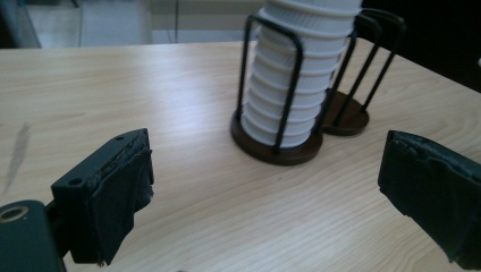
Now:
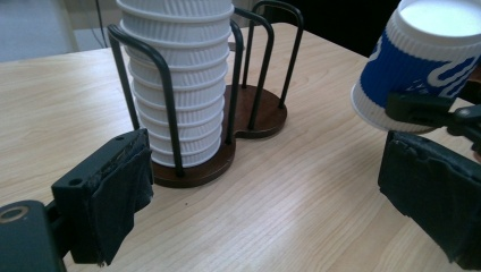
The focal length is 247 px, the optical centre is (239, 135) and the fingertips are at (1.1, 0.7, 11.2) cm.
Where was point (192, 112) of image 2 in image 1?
[303, 96]
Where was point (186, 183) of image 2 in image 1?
[280, 161]
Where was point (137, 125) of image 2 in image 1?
[240, 102]
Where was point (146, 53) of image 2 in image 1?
[288, 36]
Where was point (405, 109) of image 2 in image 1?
out of view
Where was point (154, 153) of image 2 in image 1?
[257, 131]
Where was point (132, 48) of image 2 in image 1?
[272, 31]
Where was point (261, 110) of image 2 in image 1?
[348, 110]
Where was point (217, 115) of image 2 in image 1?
[319, 103]
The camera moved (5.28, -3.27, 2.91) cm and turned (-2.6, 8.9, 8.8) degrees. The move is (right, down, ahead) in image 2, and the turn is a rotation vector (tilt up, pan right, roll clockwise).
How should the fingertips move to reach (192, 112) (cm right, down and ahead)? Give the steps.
Match in image 1: (303, 96)
Lens distortion: small
Corrected for the turn = (303, 96) rotated by (2.6, -8.9, -8.8) degrees = (256, 79)
Shift in x = 256 − 192 = 64 px
Pixels from centre = 256 − 239 = 17 px
Depth = (focal length × move right − pixels from centre × move ahead) / shift = (247 × 5.28 − 17 × 2.91) / 64 = (1304.16 − 49.47) / 64 = 1254.69 / 64 = 19.6 cm
Right of the camera = (x − centre x) × depth / focal length = (192 − 239) × 19.6 / 247 = -3.7 cm
Down from the camera = (y − centre y) × depth / focal length = (112 − 135) × 19.6 / 247 = -1.8 cm
Offset = (right, down, depth) − fingertips = (-3.7, -1.8, 19.6) − (1.1, 0.7, 11.2) = (-4.8, -2.5, 8.4) cm
Is that point where the fingertips would close? no
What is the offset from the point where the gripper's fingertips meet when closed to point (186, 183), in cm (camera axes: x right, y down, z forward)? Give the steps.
Match in image 1: (280, 161)
Lens distortion: small
Corrected for the turn = (280, 161) rotated by (2.6, -8.9, -8.8) degrees = (244, 146)
Shift in x = 244 − 186 = 58 px
Pixels from centre = 244 − 239 = 5 px
Depth = (focal length × move right − pixels from centre × move ahead) / shift = (247 × 5.28 − 5 × 2.91) / 58 = (1304.16 − 14.55) / 58 = 1289.61 / 58 = 22.2 cm
Right of the camera = (x − centre x) × depth / focal length = (186 − 239) × 22.2 / 247 = -4.8 cm
Down from the camera = (y − centre y) × depth / focal length = (183 − 135) × 22.2 / 247 = 4.3 cm
Offset = (right, down, depth) − fingertips = (-4.8, 4.3, 22.2) − (1.1, 0.7, 11.2) = (-5.9, 3.6, 11.0) cm
Is that point where the fingertips would close? no
